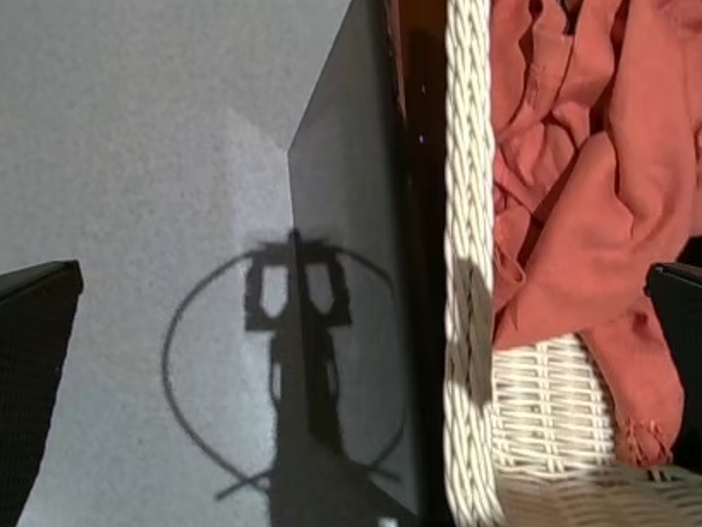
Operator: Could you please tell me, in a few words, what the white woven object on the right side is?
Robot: A white wicker basket
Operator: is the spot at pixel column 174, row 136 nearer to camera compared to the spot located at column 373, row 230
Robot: no
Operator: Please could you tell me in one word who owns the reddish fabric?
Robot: Unknown
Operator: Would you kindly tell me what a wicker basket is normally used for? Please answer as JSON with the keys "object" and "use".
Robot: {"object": "wicker basket", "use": "holding or carrying items such as laundry"}
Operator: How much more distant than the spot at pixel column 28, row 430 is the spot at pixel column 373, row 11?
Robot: roughly 0.262 meters
